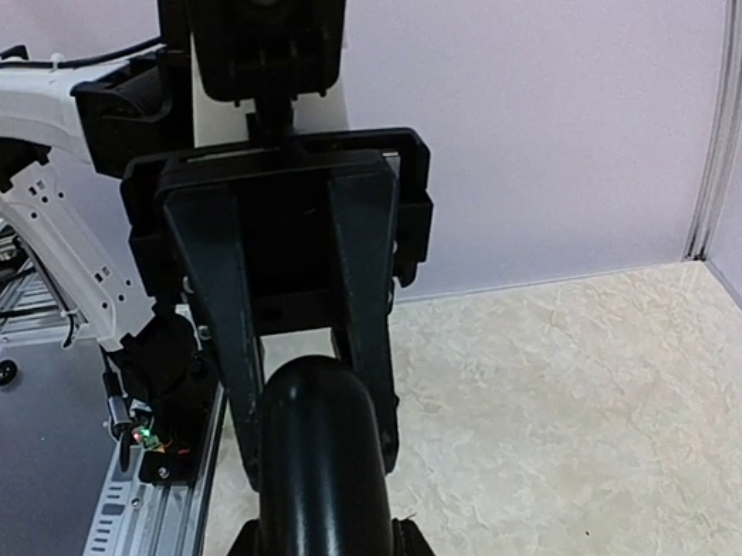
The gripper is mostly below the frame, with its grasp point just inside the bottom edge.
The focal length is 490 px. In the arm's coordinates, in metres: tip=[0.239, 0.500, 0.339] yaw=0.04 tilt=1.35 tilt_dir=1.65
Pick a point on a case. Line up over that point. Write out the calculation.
Case: pixel (321, 494)
Going straight down, the gripper lands at: (331, 542)
Offset right in the image: about 0.003 m
Offset up in the image: about -0.002 m
Image right, in the arm's axes = (cos(yaw), sin(yaw)) = (cos(0.04), sin(0.04)) = (0.999, 0.040)
Image up, in the arm's axes = (-sin(yaw), cos(yaw)) = (-0.040, 0.999)
Move = offset right * image right + offset up * image up = 0.003 * (0.999, 0.040) + (-0.002) * (-0.040, 0.999) = (0.003, -0.002) m
Goal = tip + move = (0.239, 0.500) + (0.003, -0.002) = (0.242, 0.498) m
Length of the move = sqrt(0.003^2 + (-0.002)^2) = 0.004 m
Already lined up (within 0.02 m)? 0.004 < 0.02, so yes
